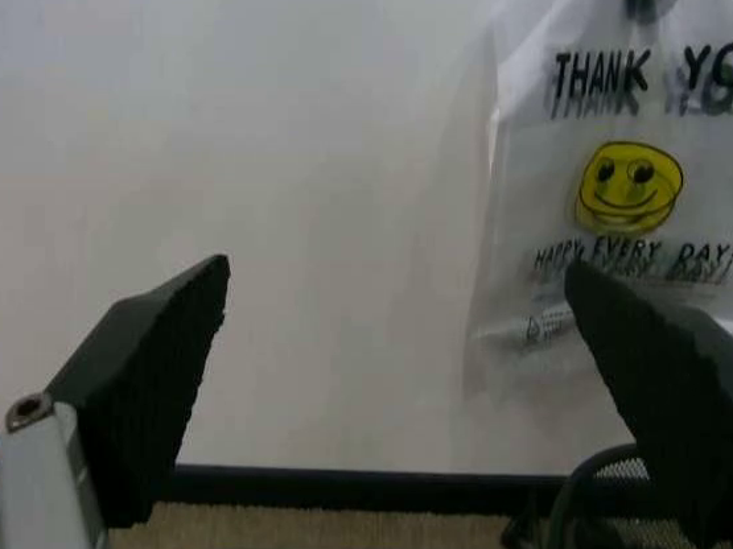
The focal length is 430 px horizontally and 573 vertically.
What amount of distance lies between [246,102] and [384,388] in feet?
1.027

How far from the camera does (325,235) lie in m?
0.506

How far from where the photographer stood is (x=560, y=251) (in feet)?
1.536

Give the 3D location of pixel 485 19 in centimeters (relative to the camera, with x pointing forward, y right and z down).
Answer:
(43.8, 12.2, -19.6)

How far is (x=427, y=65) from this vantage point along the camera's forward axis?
451 millimetres

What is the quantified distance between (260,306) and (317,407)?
129 millimetres

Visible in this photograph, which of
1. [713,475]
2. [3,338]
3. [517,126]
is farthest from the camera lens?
[3,338]

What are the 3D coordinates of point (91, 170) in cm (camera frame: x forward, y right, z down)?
(48.5, -31.4, -8.9)

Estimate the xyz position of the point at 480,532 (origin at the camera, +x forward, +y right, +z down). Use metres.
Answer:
(0.600, 0.159, 0.269)

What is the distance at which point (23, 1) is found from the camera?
0.434 m

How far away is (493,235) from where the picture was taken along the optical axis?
0.415m

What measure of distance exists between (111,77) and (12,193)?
0.170 metres

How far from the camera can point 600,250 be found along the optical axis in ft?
1.592

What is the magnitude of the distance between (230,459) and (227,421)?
4.9 centimetres

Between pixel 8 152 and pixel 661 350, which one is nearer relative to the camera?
pixel 661 350

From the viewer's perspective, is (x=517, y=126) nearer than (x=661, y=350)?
No

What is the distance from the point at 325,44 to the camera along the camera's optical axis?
17.53 inches

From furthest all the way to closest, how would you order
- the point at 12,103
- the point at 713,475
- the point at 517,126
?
the point at 12,103
the point at 517,126
the point at 713,475

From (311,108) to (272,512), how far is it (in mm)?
425

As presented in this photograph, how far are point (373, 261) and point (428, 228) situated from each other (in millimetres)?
71

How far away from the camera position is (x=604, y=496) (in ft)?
1.998

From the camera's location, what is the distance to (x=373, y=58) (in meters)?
0.449
